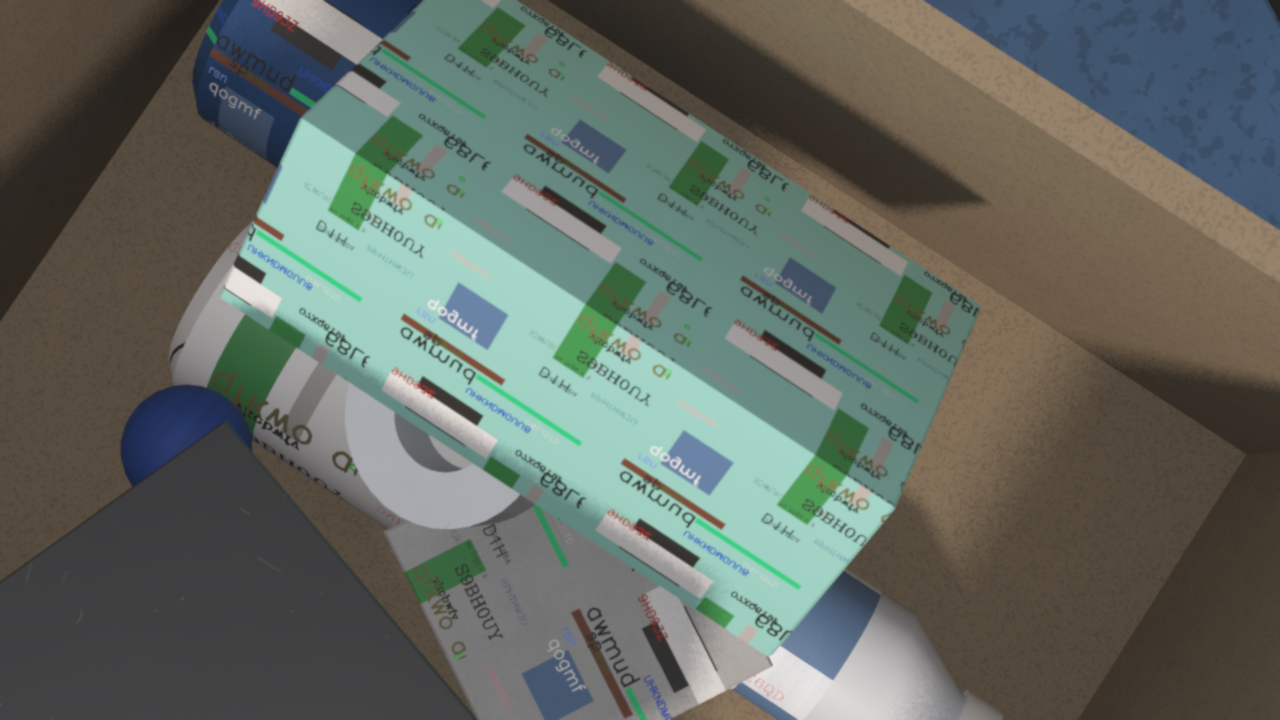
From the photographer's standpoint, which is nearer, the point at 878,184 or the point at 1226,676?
the point at 1226,676

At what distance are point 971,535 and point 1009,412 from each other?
0.044 meters

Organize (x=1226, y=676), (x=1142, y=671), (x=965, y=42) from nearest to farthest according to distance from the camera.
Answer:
(x=965, y=42) → (x=1226, y=676) → (x=1142, y=671)

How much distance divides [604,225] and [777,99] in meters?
0.146

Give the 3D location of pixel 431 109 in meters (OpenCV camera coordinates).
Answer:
(-0.052, -0.063, 0.538)

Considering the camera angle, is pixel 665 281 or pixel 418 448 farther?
pixel 418 448

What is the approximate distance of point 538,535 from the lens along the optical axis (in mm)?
627

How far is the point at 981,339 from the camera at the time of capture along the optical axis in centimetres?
73.4

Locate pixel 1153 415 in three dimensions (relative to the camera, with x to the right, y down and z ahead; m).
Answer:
(0.174, 0.019, 0.732)

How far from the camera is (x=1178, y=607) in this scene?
2.272 ft

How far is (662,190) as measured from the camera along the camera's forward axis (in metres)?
0.559

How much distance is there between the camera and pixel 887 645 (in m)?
0.676

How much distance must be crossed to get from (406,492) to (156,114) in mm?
204

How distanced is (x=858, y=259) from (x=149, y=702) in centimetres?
21.8

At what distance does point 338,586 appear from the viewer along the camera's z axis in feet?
1.647

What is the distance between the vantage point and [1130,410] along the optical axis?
2.403ft

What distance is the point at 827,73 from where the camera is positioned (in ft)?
1.961

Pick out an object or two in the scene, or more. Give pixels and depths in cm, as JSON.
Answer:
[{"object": "box", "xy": [605, 308], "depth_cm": 51.7}]
